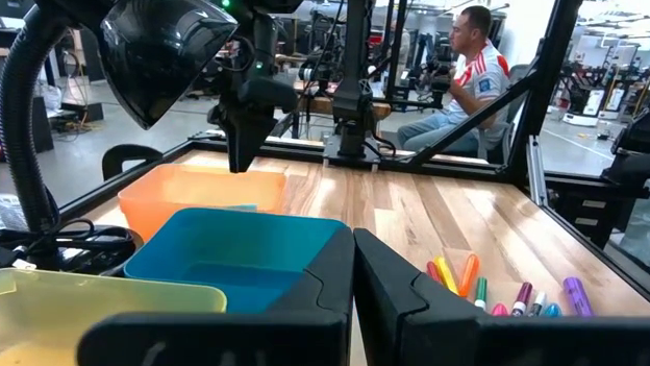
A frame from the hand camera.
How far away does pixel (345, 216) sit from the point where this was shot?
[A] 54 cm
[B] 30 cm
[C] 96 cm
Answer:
[A] 54 cm
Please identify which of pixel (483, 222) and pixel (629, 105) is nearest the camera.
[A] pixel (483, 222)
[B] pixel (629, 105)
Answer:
[A] pixel (483, 222)
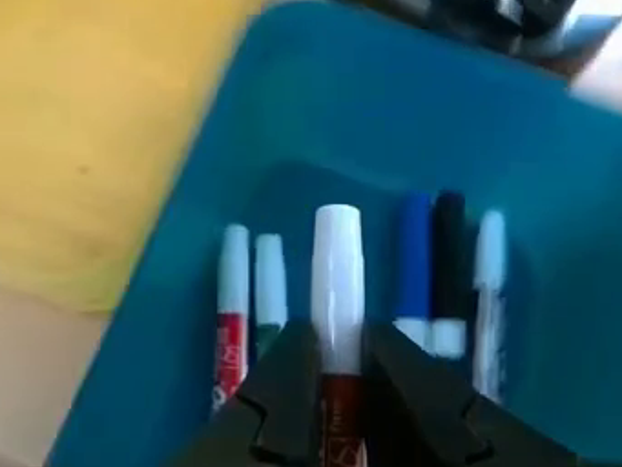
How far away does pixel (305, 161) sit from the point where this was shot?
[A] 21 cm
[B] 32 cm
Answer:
[A] 21 cm
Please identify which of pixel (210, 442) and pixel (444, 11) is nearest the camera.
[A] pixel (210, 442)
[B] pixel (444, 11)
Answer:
[A] pixel (210, 442)
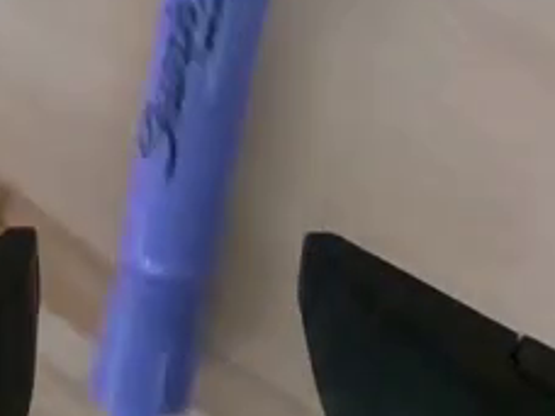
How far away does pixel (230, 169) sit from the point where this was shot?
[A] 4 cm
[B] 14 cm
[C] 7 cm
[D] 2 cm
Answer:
[B] 14 cm
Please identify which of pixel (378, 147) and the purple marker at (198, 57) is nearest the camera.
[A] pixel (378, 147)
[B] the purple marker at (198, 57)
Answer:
[B] the purple marker at (198, 57)
